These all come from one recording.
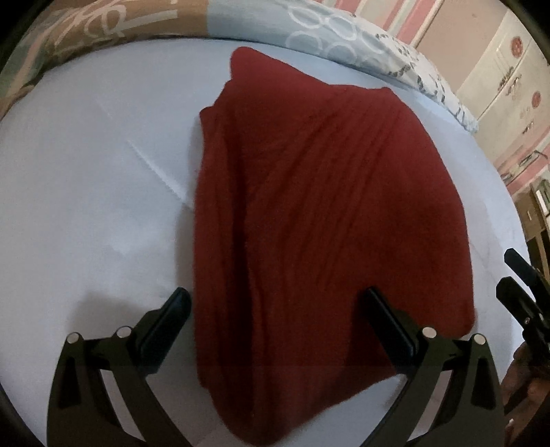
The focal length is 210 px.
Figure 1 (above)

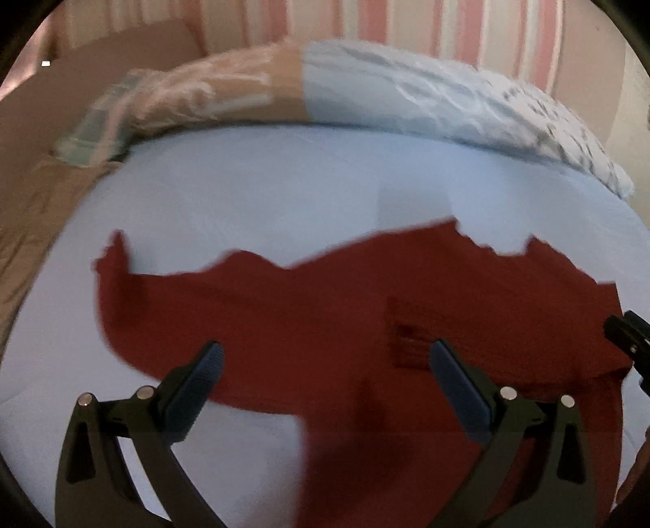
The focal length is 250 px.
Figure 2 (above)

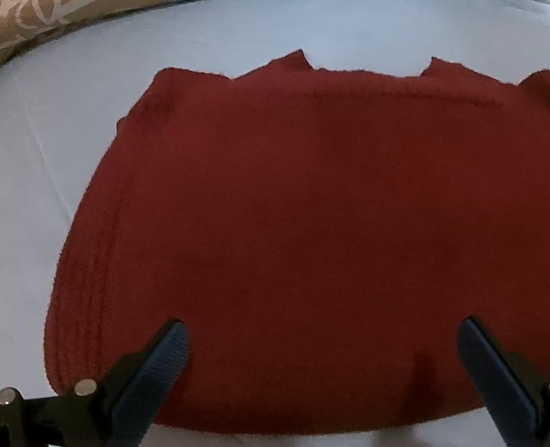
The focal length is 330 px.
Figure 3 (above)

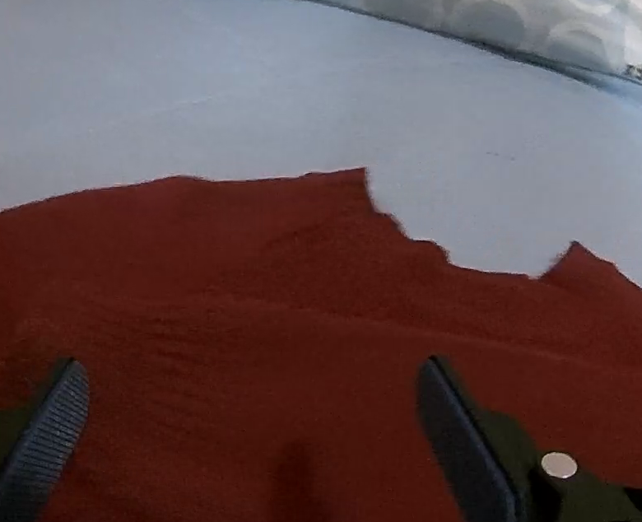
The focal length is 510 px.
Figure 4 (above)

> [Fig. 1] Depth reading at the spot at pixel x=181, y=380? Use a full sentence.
The distance between the camera and the spot at pixel x=181, y=380 comes out to 91 mm.
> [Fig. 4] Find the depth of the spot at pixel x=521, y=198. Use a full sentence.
The spot at pixel x=521, y=198 appears at a camera distance of 316 mm.
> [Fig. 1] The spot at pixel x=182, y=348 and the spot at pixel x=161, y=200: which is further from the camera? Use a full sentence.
For the spot at pixel x=182, y=348 versus the spot at pixel x=161, y=200, the deeper object is the spot at pixel x=161, y=200.
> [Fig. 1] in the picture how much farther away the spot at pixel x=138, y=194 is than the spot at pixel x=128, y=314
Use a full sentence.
With the spot at pixel x=128, y=314 set to zero depth, the spot at pixel x=138, y=194 sits at 38 mm.
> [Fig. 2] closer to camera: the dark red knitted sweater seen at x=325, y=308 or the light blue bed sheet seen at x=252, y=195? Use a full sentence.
Between the dark red knitted sweater seen at x=325, y=308 and the light blue bed sheet seen at x=252, y=195, the one more in the foreground is the dark red knitted sweater.
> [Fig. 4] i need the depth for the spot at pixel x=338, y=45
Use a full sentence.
From the lens, the spot at pixel x=338, y=45 is about 414 mm away.
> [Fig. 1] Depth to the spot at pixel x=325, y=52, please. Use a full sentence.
The spot at pixel x=325, y=52 has a depth from the camera of 391 mm.
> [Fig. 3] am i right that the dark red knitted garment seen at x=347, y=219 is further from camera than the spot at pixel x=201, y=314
Yep
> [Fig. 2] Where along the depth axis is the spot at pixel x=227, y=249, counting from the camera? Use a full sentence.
By my estimate, the spot at pixel x=227, y=249 is 272 mm from the camera.
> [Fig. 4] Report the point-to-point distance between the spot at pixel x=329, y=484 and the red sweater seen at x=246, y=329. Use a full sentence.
The spot at pixel x=329, y=484 and the red sweater seen at x=246, y=329 are 70 mm apart.
